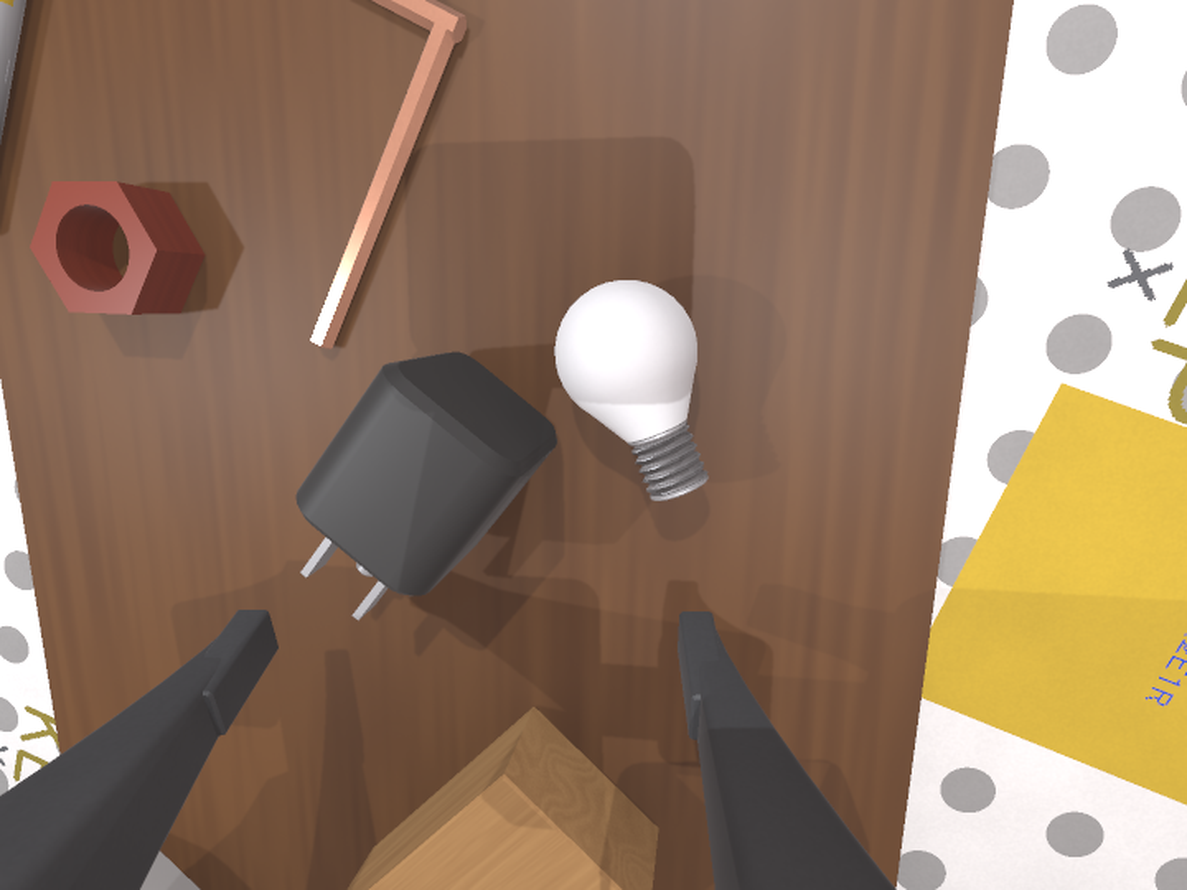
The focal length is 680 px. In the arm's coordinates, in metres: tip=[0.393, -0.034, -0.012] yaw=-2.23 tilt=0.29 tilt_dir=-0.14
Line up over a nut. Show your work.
Nut: at (89, 251)
Where the gripper would land: (508, 585)
Gap right in the image ≈ -0.090 m
Gap up in the image ≈ 0.073 m
Image right, in the arm's axes = (cos(yaw), sin(yaw)) = (cos(-2.23), sin(-2.23)) = (-0.612, -0.790)
Image up, in the arm's axes = (-sin(yaw), cos(yaw)) = (0.790, -0.612)
Move = gap right * image right + gap up * image up = -0.090 * (-0.612, -0.790) + 0.073 * (0.790, -0.612) = (0.113, 0.026) m
Goal = tip + move = (0.393, -0.034) + (0.113, 0.026) = (0.506, -0.008) m
Distance to move = sqrt(0.113^2 + 0.026^2) = 0.116 m
Lined up before moving (within 0.02 m)? 0.116 >= 0.02, so no
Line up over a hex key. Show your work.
Hex key: at (394, 154)
Where the gripper would land: (508, 585)
Gap right in the image ≈ -0.019 m
Gap up in the image ≈ 0.090 m
Image right, in the arm's axes = (cos(yaw), sin(yaw)) = (cos(-2.23), sin(-2.23)) = (-0.612, -0.790)
Image up, in the arm's axes = (-sin(yaw), cos(yaw)) = (0.790, -0.612)
Move = gap right * image right + gap up * image up = -0.019 * (-0.612, -0.790) + 0.090 * (0.790, -0.612) = (0.083, -0.040) m
Goal = tip + move = (0.393, -0.034) + (0.083, -0.040) = (0.476, -0.074) m
Distance to move = sqrt(0.083^2 + (-0.040)^2) = 0.092 m
Lined up before moving (within 0.02 m)? 0.092 >= 0.02, so no
